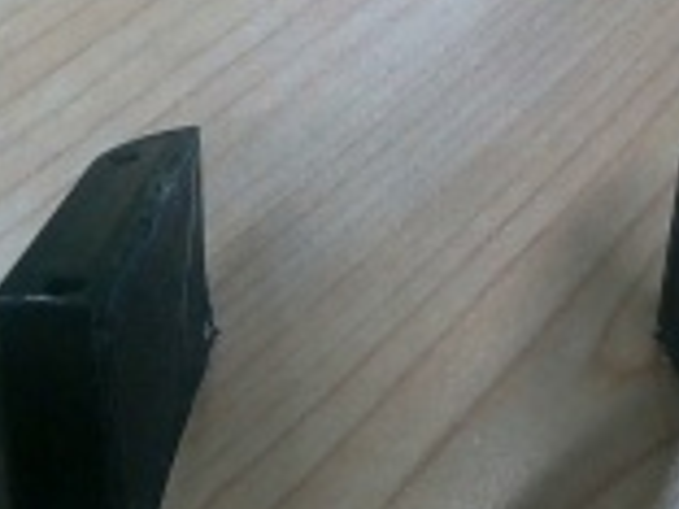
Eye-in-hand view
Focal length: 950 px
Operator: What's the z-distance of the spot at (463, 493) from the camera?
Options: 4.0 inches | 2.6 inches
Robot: 4.0 inches
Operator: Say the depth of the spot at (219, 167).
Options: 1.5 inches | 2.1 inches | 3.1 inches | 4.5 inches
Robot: 4.5 inches
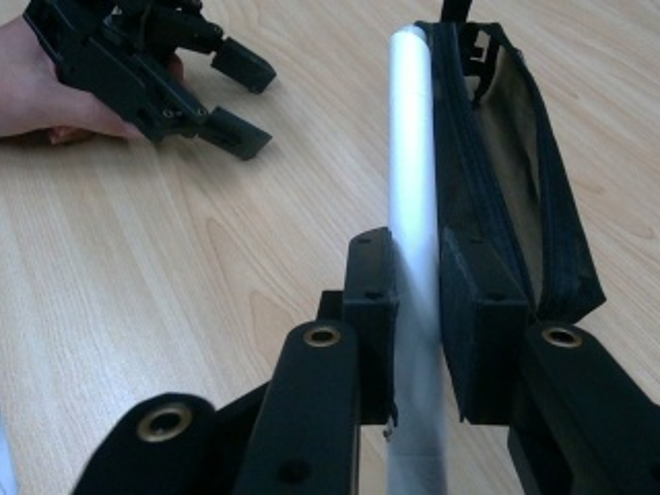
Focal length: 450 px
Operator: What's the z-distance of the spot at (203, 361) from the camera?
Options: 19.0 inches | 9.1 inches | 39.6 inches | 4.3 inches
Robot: 9.1 inches
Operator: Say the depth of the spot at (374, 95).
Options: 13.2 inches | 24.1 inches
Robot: 13.2 inches
